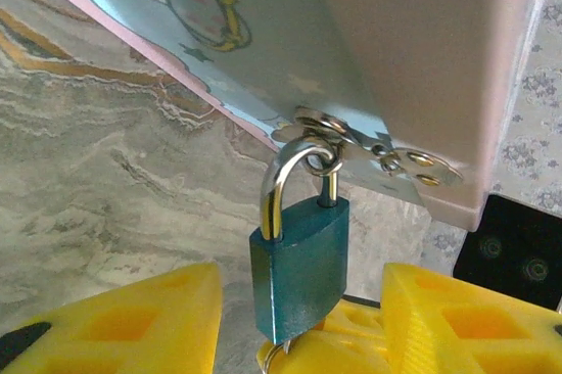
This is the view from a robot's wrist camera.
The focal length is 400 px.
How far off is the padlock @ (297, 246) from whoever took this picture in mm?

83 mm

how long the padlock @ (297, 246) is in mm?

45 mm

